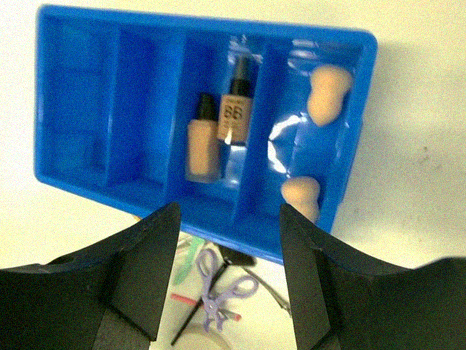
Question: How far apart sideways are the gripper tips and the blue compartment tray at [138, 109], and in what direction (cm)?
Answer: left by 12.3 cm

